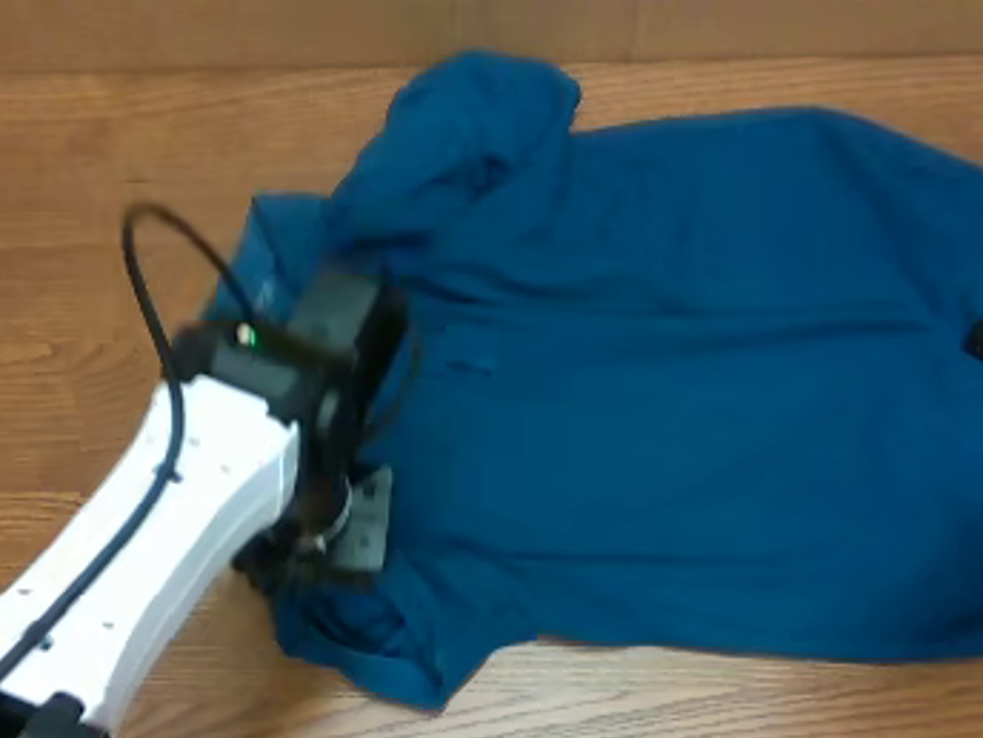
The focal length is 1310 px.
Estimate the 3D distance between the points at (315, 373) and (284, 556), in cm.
18.9
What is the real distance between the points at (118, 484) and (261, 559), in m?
0.23
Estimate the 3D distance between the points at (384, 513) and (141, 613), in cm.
28.3
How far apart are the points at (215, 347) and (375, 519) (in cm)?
19.8
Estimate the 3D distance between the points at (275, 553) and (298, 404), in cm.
19.7
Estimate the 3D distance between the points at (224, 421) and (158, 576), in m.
0.09
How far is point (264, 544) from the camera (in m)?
0.75
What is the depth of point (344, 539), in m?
0.75
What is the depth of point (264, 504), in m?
0.57
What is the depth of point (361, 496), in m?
0.76
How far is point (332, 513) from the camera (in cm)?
70.8
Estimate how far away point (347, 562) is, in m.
0.74
